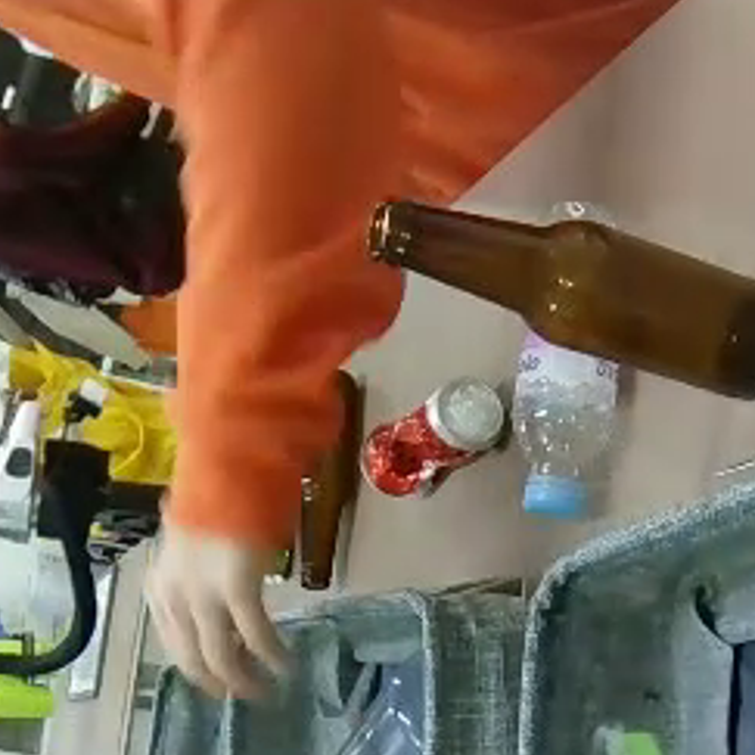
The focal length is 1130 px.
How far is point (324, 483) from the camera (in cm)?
93.1
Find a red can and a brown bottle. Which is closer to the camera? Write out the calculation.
Red can: at (455, 427), depth ≈ 69.1 cm
Brown bottle: at (601, 293), depth ≈ 42.9 cm
Comparison: 42.9 < 69.1
Closer: brown bottle
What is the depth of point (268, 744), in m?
0.787
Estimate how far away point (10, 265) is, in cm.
223.1
